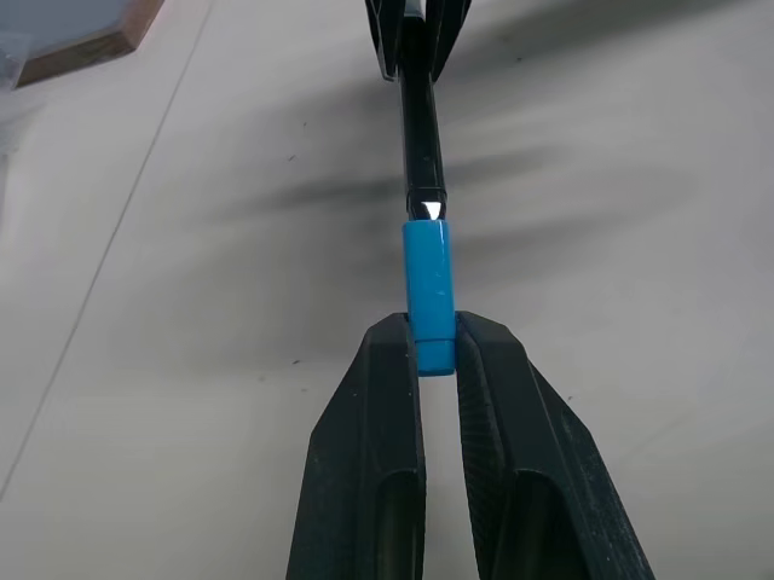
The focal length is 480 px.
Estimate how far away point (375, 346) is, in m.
0.08
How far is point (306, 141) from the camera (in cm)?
24.8
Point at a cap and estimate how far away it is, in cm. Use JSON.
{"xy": [428, 290], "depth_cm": 10.0}
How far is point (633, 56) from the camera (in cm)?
21.2
